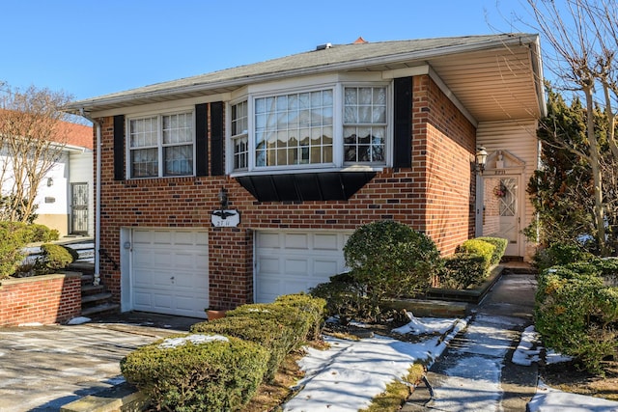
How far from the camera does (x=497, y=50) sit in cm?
697

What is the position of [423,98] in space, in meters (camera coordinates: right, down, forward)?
(1.91, -1.79, 7.79)

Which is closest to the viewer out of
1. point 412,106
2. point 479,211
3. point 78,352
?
point 78,352

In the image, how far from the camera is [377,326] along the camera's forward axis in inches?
267

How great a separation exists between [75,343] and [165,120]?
17.1 feet

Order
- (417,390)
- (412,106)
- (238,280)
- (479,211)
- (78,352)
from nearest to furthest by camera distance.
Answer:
1. (417,390)
2. (78,352)
3. (412,106)
4. (238,280)
5. (479,211)

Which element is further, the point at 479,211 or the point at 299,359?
the point at 479,211

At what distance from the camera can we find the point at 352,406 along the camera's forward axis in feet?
13.1

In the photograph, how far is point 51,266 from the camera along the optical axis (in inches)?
402

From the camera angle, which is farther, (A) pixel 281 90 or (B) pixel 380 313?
(A) pixel 281 90

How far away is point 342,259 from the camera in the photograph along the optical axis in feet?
28.6

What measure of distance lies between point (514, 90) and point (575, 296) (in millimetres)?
5775

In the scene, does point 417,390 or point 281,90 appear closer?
point 417,390

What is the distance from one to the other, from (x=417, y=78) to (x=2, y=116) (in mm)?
14248

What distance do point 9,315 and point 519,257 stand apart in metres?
12.4

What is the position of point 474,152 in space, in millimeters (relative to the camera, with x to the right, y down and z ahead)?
(4461, -1431, 12555)

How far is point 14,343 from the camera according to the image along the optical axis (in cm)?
694

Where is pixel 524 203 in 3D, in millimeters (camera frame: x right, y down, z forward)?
(5879, -79, 12695)

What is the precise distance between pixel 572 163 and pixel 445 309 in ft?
20.0

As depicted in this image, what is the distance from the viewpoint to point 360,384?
4.46m

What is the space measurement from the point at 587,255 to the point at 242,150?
640 centimetres

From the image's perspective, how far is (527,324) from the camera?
271 inches

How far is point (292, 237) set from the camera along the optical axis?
920 centimetres
